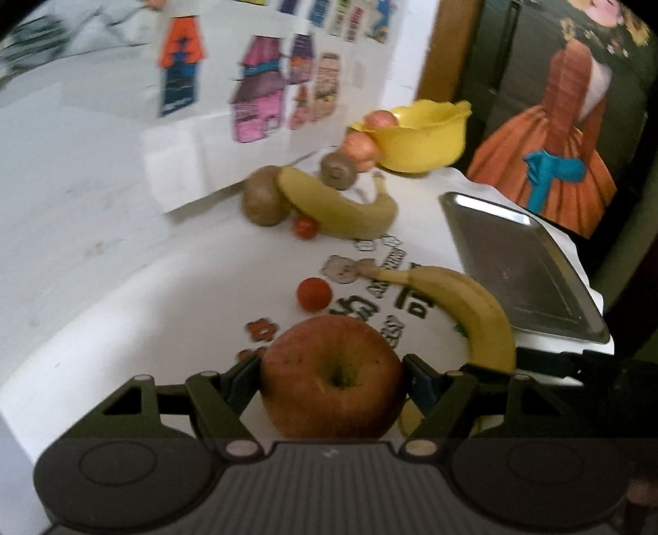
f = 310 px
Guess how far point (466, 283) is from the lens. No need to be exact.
~25 centimeters
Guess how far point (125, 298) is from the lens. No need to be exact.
~19 centimeters
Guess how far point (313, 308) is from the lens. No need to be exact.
~22 centimeters
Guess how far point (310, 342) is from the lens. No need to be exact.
~13 centimeters
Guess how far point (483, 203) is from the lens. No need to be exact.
~46 centimeters
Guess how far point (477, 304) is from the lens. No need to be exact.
~23 centimeters
